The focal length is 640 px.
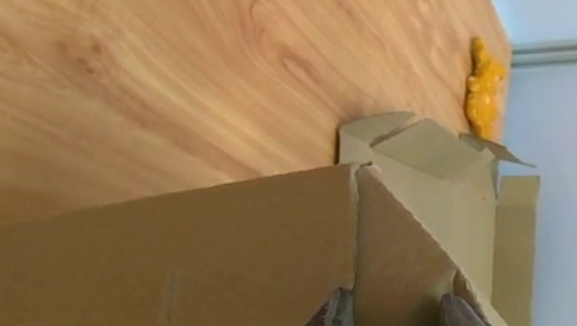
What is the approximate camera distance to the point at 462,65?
788mm

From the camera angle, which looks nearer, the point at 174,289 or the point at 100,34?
the point at 174,289

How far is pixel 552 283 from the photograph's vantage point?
0.878 m

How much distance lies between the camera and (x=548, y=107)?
0.986 meters

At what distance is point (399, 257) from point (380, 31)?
0.465 metres

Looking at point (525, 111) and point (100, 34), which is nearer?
point (100, 34)

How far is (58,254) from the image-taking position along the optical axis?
205 millimetres

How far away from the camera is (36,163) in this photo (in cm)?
30.0

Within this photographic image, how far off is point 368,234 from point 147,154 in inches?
8.66

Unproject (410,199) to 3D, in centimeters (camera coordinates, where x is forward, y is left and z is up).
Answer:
(63.7, -12.3, -3.6)

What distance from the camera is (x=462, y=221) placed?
779mm

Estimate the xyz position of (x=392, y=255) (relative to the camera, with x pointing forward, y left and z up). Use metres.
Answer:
(0.150, -0.025, -0.022)

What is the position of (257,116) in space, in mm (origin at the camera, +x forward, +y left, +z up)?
(433, 18, 30)

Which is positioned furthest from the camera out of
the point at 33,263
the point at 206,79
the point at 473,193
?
the point at 473,193

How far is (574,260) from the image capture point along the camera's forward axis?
87.4 cm

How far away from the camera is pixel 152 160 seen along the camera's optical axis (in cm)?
35.5

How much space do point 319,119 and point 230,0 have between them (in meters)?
0.121

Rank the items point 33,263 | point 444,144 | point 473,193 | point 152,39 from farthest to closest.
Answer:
point 473,193 → point 444,144 → point 152,39 → point 33,263

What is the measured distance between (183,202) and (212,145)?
21.1 centimetres

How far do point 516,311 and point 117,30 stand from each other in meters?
0.721

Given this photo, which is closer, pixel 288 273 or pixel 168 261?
pixel 288 273

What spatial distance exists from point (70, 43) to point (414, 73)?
409mm

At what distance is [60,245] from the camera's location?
0.207 meters
